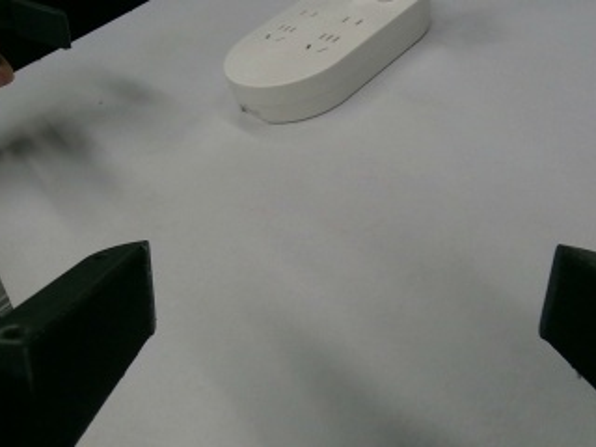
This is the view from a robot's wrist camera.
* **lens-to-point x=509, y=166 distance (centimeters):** 20.3
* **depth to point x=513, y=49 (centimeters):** 26.2
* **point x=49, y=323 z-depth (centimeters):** 6.4
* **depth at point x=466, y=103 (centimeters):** 24.1
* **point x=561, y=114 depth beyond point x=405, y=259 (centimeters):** 2.9
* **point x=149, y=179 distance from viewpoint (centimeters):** 28.1
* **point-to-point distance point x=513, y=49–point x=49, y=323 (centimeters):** 29.8
